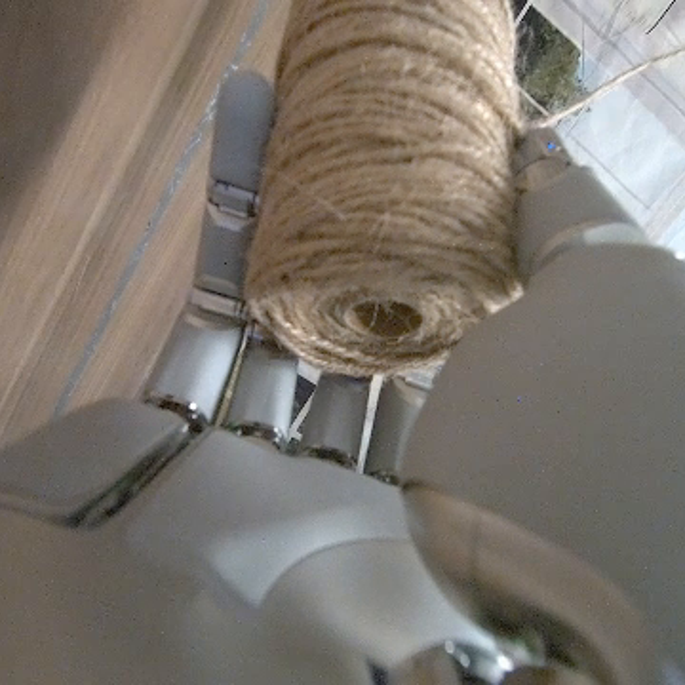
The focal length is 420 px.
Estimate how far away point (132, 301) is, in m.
0.384
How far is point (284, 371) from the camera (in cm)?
12.1
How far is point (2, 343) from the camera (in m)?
0.229
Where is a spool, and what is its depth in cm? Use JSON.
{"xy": [387, 181], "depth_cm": 8.6}
